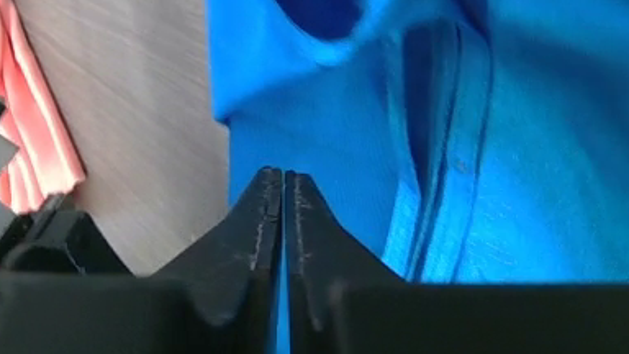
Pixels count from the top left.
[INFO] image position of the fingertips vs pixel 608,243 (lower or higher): higher
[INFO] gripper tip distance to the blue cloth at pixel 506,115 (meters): 0.05
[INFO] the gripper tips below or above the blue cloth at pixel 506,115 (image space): below
